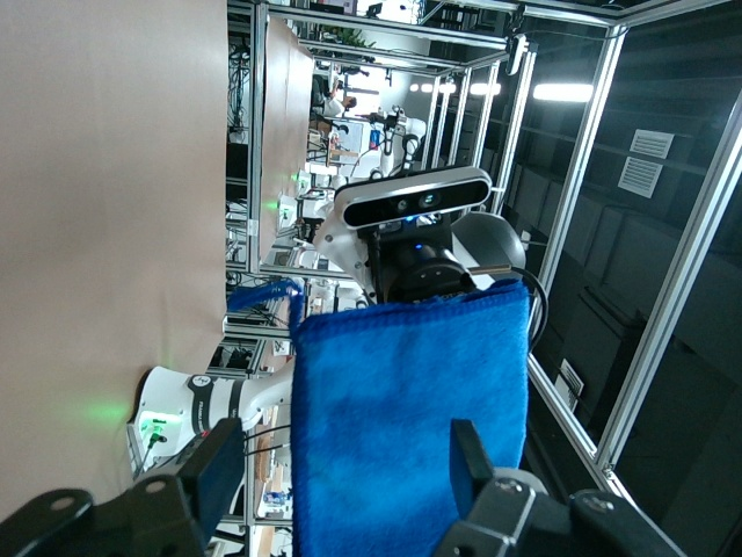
1. What's the spacing between the jaw tips and the towel near (406, 396)? Roughly is fine.
About 0.05m
